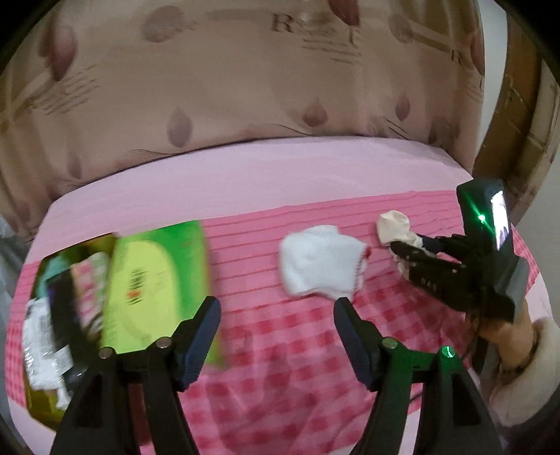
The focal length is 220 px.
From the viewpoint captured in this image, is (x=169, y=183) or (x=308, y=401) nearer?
(x=308, y=401)

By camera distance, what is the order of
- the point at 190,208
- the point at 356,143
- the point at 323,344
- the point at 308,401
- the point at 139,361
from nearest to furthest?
the point at 139,361 < the point at 308,401 < the point at 323,344 < the point at 190,208 < the point at 356,143

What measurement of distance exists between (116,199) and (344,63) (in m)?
0.514

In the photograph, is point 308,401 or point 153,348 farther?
point 308,401

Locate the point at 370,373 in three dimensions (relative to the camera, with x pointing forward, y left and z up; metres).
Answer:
(0.062, -0.034, -0.048)

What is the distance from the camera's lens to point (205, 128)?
1.258 ft

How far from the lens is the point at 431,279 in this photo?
0.525 feet

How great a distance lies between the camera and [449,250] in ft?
0.666

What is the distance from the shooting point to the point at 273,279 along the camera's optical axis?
22.8 centimetres

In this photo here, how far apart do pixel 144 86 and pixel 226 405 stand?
1.651ft

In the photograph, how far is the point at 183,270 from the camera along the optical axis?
159 millimetres

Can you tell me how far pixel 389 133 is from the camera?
1.517ft

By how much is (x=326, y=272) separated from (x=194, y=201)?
0.221m

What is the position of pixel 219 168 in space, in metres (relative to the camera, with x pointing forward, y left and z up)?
(0.363, 0.102, 0.130)

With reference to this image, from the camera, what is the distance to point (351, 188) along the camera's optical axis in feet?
1.074

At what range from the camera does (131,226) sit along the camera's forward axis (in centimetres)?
27.7

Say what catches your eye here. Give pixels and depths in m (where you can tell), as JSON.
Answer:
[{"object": "red cuff", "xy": [367, 253]}, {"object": "green box", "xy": [154, 280], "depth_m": 0.150}, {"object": "cardboard box", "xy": [518, 105]}, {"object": "pink cloth", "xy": [280, 368], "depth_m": 0.169}]
